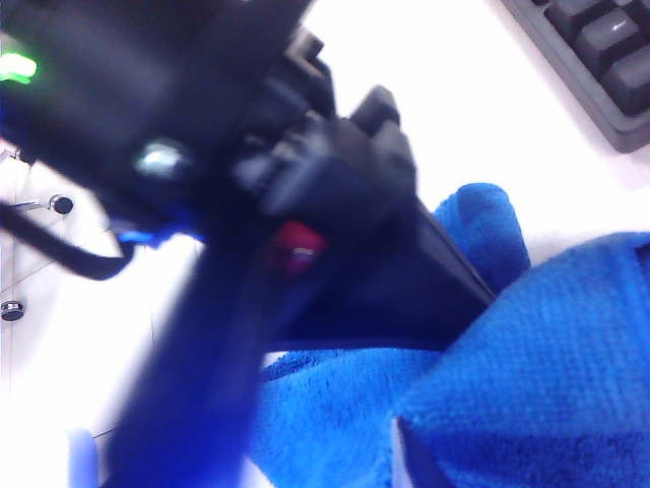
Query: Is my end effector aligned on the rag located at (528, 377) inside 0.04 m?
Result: no
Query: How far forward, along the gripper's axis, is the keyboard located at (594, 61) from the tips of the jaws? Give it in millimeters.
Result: Approx. 116 mm.
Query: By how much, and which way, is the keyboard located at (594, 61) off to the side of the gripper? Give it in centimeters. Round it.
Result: Something like 10 cm right.
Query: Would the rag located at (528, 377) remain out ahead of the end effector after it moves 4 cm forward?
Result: no
